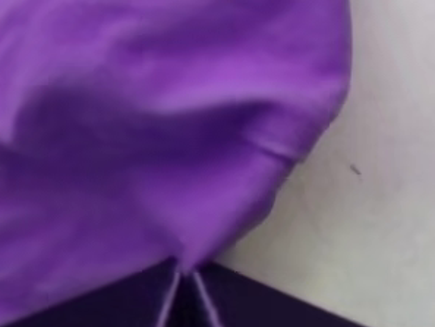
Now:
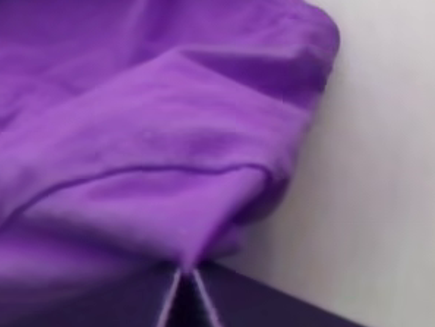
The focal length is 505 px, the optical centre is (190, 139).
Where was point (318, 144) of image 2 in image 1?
out of view
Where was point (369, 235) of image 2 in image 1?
out of view
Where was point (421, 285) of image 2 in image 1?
out of view
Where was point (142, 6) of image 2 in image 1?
out of view
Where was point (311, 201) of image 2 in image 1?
out of view
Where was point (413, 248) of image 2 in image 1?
out of view
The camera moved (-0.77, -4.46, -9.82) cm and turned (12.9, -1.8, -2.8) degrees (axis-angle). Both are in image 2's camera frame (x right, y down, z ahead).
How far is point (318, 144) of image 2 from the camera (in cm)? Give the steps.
In image 1: out of view, so can't triangulate
Depth by eye ≈ 22.7 cm
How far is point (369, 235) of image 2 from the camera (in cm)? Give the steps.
In image 1: out of view, so can't triangulate
Depth by eye ≈ 21.7 cm
